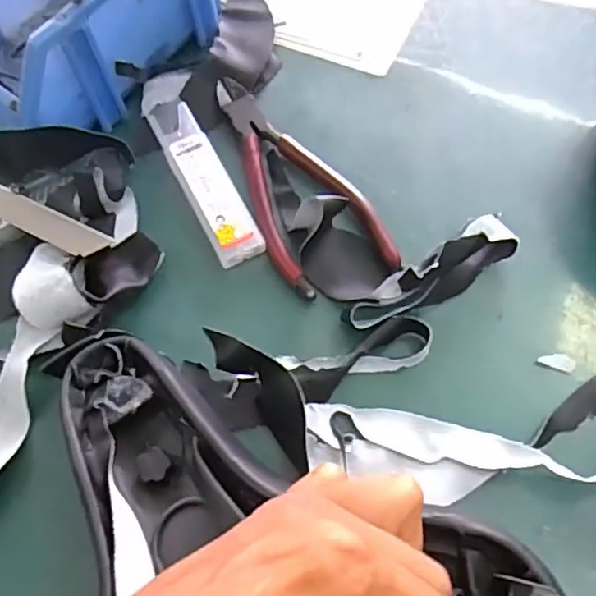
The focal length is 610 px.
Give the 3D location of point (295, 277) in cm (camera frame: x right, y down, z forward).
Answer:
(-0.1, -1.0, 31.0)

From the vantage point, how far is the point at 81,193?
32.4 cm

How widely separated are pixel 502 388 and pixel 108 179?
0.242 metres

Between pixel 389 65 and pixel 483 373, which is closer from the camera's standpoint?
pixel 483 373

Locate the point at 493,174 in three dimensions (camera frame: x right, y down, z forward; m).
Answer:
(0.110, -0.069, 0.341)

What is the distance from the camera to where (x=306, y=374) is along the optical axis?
0.953 feet

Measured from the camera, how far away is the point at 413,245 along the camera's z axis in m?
0.329

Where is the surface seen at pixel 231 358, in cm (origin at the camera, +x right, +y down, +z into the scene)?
(-3.1, 2.8, 27.8)

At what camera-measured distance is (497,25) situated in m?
0.392

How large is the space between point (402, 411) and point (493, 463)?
1.78 inches

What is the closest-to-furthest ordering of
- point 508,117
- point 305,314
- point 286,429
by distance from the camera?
1. point 286,429
2. point 305,314
3. point 508,117

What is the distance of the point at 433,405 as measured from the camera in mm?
283

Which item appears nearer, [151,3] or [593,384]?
[593,384]

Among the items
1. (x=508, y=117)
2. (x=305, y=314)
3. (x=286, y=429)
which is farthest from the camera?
(x=508, y=117)

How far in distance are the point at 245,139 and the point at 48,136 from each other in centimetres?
10.8

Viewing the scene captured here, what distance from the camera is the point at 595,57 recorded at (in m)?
0.375

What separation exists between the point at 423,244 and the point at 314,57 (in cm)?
15.2

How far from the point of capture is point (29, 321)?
0.990 feet

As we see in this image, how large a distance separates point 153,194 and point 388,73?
16.5 cm

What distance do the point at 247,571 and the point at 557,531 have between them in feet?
0.553

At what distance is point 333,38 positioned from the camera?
399mm

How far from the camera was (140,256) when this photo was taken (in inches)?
12.76

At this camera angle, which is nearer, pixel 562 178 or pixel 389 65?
pixel 562 178
